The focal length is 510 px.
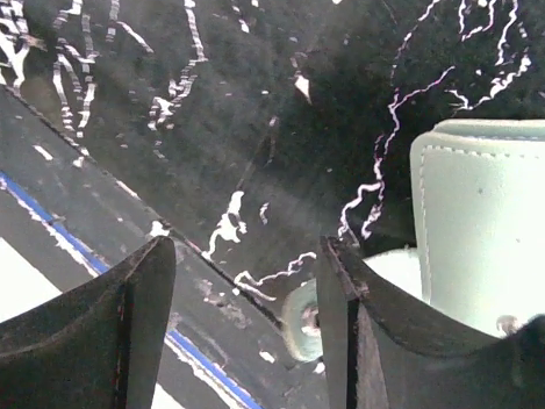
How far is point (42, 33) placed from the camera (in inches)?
8.05

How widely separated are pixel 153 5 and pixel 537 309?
0.482 feet

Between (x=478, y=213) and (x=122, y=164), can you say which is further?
(x=122, y=164)

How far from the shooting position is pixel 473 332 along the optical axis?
0.08 metres

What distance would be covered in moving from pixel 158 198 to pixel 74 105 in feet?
0.18

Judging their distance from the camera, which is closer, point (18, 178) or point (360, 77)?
point (360, 77)

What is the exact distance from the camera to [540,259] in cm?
12.0

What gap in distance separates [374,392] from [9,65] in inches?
8.85

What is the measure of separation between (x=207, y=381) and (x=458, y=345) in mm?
224

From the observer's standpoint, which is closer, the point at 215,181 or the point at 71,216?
the point at 215,181

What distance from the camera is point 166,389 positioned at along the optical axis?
30.3 centimetres

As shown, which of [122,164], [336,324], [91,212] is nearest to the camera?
[336,324]

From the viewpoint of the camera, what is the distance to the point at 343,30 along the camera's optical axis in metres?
0.14

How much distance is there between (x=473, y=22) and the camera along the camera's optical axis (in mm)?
118

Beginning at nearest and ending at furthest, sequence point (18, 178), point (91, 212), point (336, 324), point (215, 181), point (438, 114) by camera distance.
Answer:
point (336, 324) → point (438, 114) → point (215, 181) → point (91, 212) → point (18, 178)

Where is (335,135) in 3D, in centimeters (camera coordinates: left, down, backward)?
(-1.9, -2.1, -15.4)

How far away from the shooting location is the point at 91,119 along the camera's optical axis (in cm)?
21.5

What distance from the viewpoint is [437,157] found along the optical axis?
0.404ft

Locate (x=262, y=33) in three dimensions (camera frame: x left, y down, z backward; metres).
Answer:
(0.003, -0.052, -0.150)

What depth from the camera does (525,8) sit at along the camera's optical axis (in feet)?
0.36

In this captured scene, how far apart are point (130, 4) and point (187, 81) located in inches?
1.30

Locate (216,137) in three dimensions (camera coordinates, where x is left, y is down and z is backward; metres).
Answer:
(0.020, -0.024, -0.181)
